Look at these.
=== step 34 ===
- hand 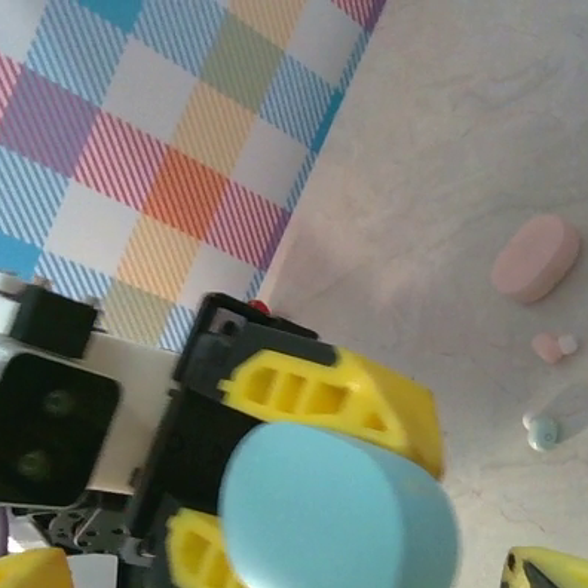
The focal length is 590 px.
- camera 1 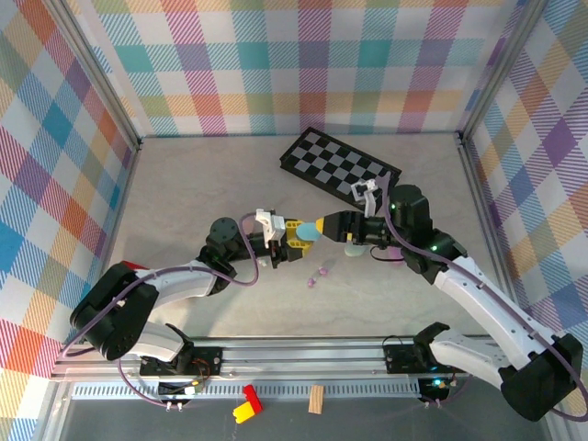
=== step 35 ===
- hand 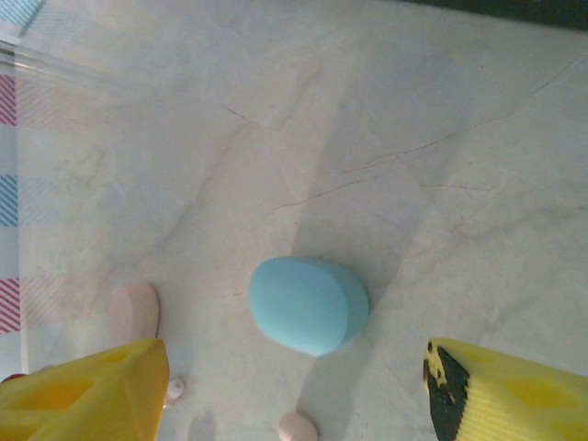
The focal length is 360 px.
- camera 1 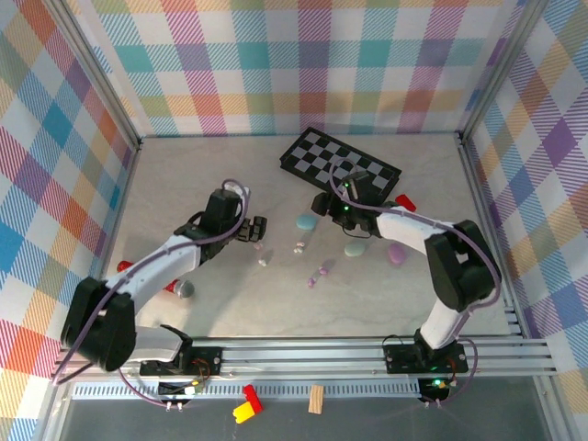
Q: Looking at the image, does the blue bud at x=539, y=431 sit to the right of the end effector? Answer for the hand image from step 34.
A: Yep.
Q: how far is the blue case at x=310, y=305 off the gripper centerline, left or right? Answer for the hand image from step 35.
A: 0.7 cm right.
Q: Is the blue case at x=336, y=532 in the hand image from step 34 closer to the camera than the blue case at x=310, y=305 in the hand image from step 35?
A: Yep.
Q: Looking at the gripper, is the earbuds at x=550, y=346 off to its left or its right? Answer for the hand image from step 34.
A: Right.
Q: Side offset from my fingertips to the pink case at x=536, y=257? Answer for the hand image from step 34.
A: 16.6 cm right.
